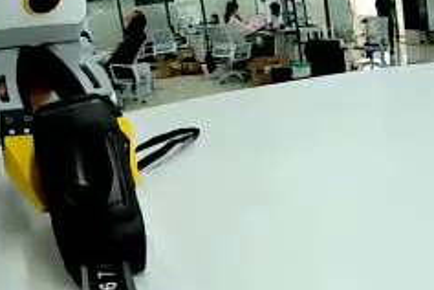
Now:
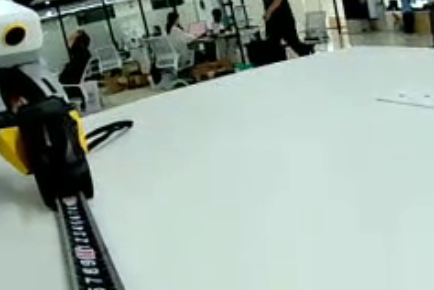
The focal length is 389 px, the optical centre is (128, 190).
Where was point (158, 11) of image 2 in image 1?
[217, 0]
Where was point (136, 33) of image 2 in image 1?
[193, 20]
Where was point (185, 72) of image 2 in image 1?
[241, 64]
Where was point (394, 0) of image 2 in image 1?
out of view
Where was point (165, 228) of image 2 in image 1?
out of view
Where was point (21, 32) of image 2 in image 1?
out of view
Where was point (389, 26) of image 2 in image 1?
out of view
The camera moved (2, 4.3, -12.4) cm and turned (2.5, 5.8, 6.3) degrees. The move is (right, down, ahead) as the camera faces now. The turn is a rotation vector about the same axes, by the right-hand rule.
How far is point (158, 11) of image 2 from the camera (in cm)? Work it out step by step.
In image 1: (217, 0)
Lens distortion: too large to triangulate
Depth ≈ 534.6 cm
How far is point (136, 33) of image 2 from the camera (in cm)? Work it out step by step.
In image 1: (193, 20)
Lens distortion: too large to triangulate
Depth ≈ 539.7 cm
